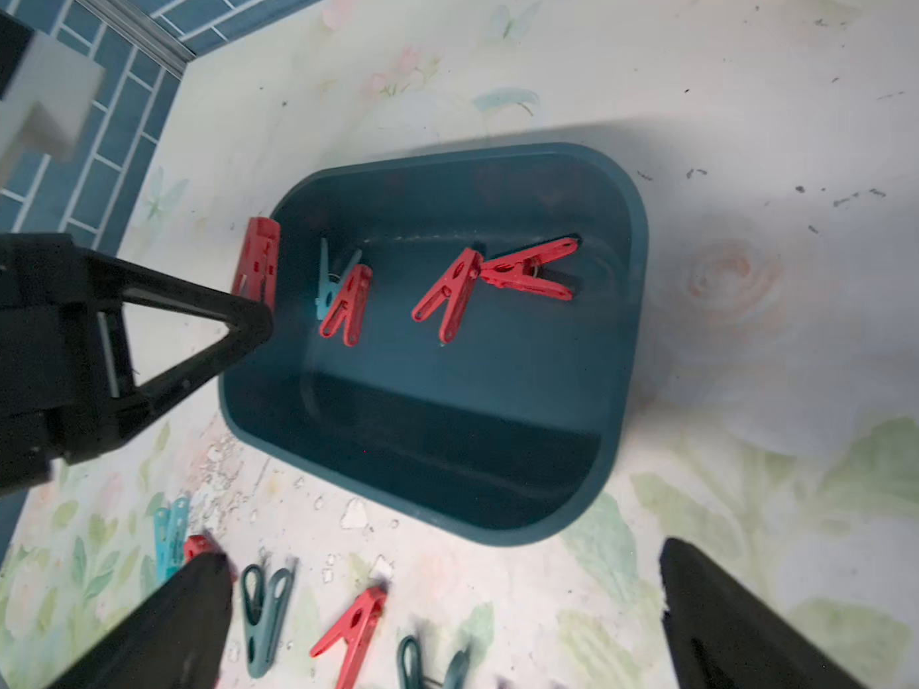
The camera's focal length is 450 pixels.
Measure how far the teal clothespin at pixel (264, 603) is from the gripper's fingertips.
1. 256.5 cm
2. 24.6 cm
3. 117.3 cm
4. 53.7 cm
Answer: 2.
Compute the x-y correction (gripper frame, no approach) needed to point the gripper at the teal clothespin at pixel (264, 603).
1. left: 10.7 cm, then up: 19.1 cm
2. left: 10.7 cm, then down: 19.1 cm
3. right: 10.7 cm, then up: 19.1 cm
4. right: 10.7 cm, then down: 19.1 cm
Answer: 2.
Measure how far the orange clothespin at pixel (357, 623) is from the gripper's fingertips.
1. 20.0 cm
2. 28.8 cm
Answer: 1.
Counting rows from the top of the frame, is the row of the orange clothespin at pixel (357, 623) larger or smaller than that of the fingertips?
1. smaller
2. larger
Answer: 2.
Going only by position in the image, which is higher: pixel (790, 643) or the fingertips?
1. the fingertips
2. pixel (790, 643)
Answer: 1.
